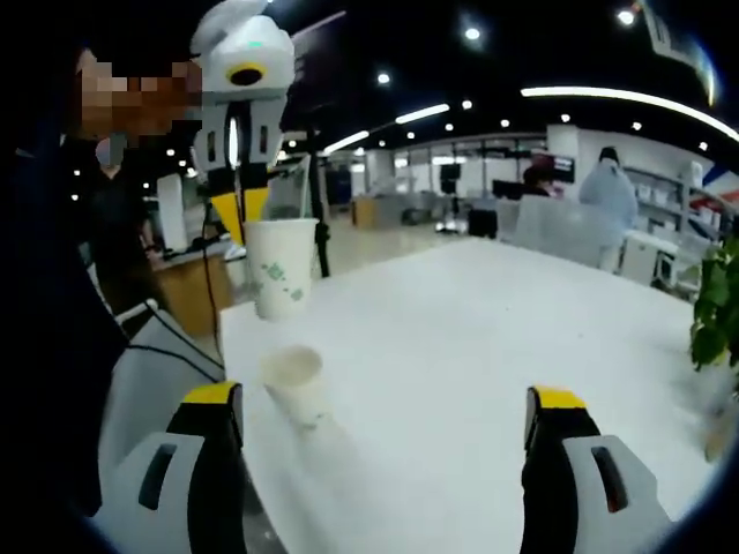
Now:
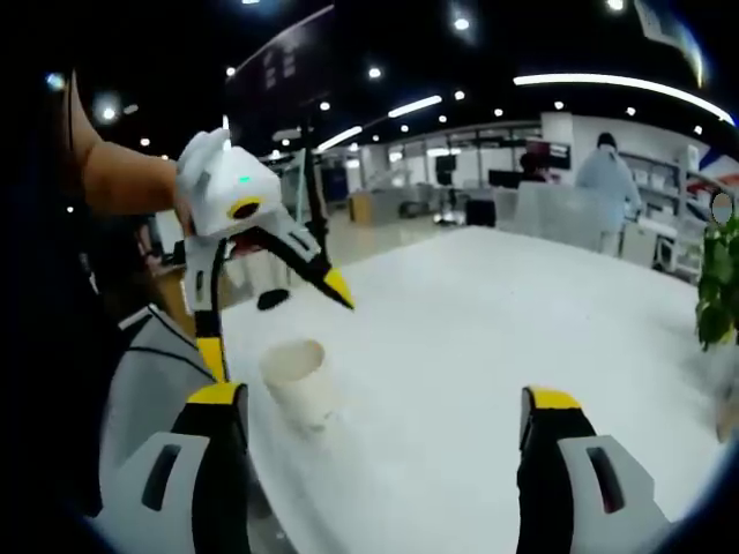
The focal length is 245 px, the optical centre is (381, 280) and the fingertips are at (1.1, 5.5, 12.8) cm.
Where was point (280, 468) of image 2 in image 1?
[273, 467]
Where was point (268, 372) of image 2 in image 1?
[264, 375]
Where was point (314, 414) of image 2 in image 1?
[309, 418]
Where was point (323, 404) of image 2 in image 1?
[319, 409]
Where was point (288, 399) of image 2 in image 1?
[283, 403]
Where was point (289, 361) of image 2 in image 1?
[285, 367]
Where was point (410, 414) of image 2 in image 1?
[405, 422]
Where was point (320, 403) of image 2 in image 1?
[316, 408]
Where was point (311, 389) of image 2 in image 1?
[307, 394]
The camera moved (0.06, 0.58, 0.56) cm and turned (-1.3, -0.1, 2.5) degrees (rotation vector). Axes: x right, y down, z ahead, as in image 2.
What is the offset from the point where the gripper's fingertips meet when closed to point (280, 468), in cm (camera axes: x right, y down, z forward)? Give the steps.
Same point in image 1: (273, 467)
Lens distortion: too large to triangulate
Depth by eye ≈ 20.2 cm
Right of the camera ≈ -11.7 cm
Down from the camera ≈ 21.6 cm
From the fingertips = (right, down, depth) − fingertips = (-11.7, 21.6, 20.2) − (1.1, 5.5, 12.8) = (-12.8, 16.1, 7.4) cm
Between the fingers? no
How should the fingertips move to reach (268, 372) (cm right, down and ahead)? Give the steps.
Same point in image 1: (264, 375)
Lens distortion: too large to triangulate
Depth by eye ≈ 22.9 cm
Right of the camera ≈ -12.1 cm
Down from the camera ≈ 9.8 cm
From the fingertips = (right, down, depth) − fingertips = (-12.1, 9.8, 22.9) − (1.1, 5.5, 12.8) = (-13.2, 4.3, 10.1) cm
Between the fingers? no
